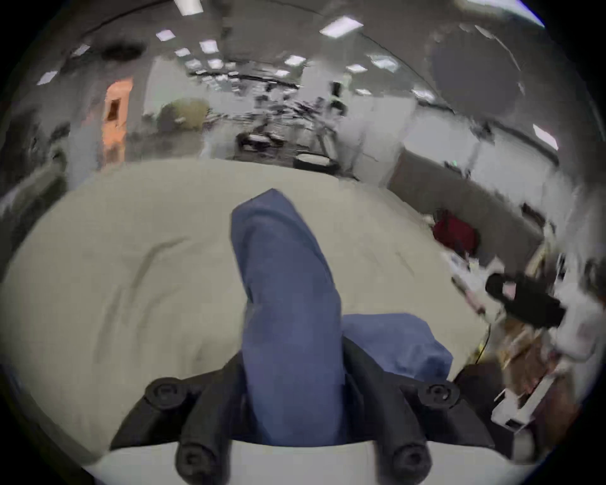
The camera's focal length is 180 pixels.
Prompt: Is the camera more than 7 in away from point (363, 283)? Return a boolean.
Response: true

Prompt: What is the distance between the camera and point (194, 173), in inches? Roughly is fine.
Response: 25 in

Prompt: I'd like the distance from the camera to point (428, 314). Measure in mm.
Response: 310 mm

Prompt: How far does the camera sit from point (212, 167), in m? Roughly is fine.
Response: 0.75 m

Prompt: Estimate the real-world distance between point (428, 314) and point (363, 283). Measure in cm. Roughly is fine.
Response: 17 cm

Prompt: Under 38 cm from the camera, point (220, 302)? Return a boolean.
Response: true

